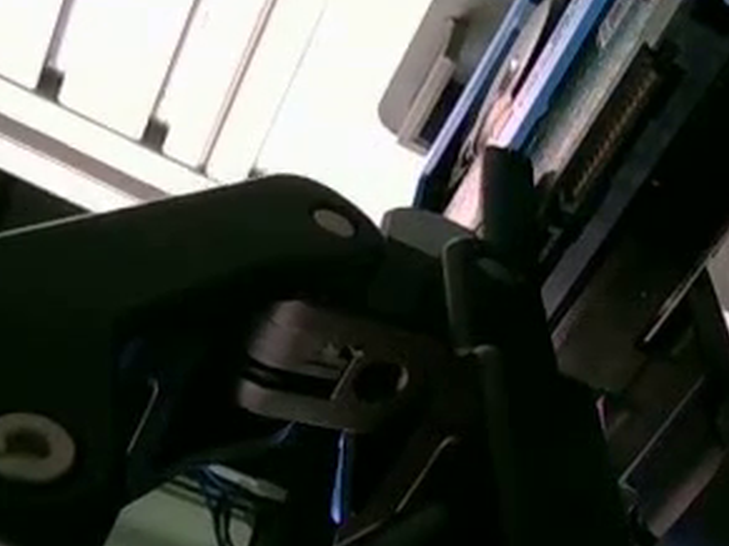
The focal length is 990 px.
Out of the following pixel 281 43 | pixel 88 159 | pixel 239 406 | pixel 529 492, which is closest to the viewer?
pixel 529 492

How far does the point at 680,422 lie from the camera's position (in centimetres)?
12.7

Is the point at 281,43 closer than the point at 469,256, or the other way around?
the point at 469,256

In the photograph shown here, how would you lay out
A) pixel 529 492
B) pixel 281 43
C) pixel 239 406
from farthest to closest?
pixel 281 43 → pixel 239 406 → pixel 529 492

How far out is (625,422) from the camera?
0.444ft

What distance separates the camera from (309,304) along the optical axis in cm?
10.7

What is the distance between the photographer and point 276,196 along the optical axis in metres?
0.114

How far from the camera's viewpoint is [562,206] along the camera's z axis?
0.421ft

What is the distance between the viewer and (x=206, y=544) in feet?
4.760

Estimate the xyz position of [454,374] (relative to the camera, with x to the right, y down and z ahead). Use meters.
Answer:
(0.009, 0.010, 0.100)

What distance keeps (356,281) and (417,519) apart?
34 mm

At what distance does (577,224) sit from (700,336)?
24 millimetres

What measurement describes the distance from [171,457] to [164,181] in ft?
0.974

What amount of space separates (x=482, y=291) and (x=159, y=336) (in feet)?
0.114

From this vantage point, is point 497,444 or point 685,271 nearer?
point 497,444

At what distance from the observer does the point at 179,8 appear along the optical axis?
0.357m

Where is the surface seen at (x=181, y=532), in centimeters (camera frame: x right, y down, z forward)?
(-25.8, 37.2, 145.0)

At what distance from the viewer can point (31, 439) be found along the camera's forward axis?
7.6 centimetres

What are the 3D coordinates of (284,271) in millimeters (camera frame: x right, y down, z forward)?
(-8, 0, 105)

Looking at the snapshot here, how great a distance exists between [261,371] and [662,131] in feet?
0.184

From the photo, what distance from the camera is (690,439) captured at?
12.3 centimetres

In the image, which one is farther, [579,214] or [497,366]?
[579,214]

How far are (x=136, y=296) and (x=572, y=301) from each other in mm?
61
